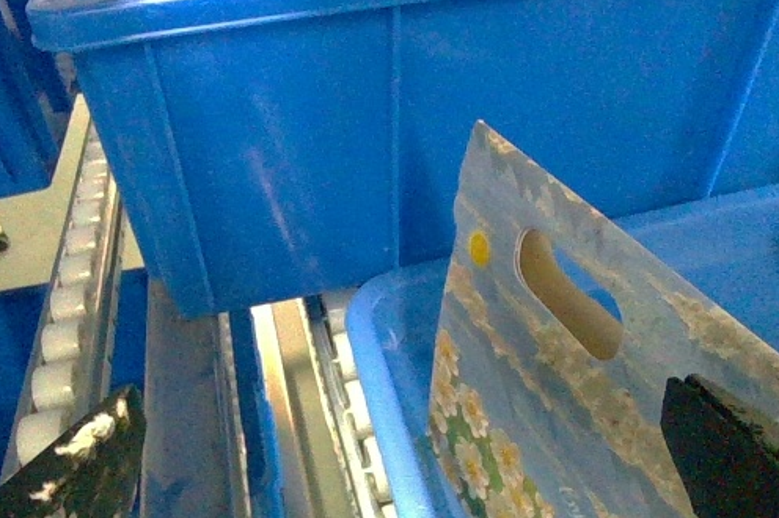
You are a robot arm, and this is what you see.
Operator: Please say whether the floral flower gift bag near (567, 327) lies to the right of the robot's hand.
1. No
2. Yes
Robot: 2. Yes
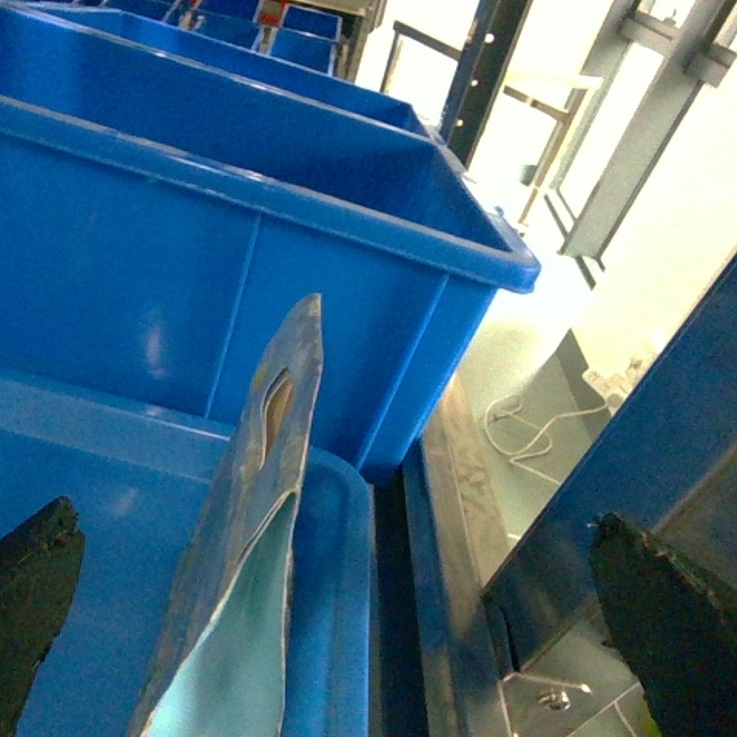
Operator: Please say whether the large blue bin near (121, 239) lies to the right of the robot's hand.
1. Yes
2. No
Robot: 2. No
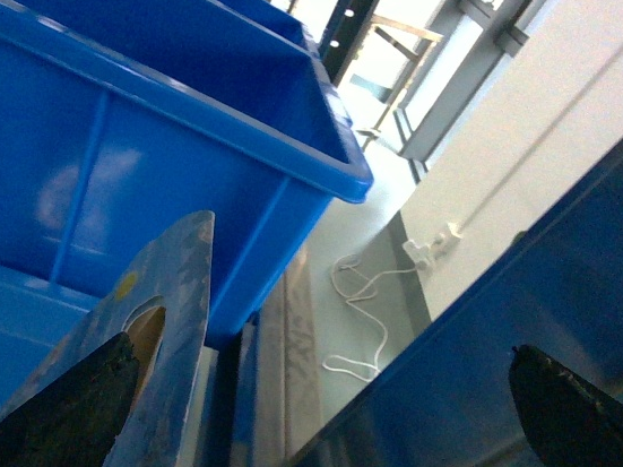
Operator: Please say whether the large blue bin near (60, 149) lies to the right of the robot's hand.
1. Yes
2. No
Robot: 2. No
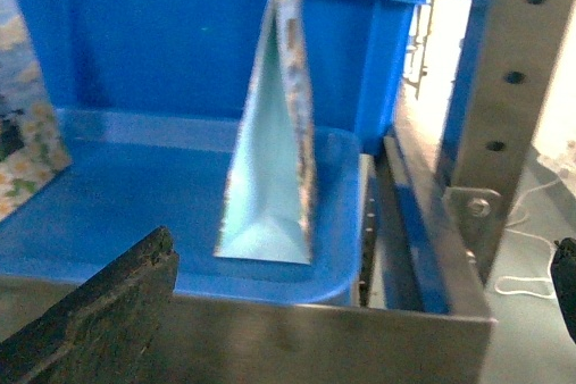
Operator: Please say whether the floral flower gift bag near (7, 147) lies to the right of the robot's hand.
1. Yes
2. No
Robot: 2. No
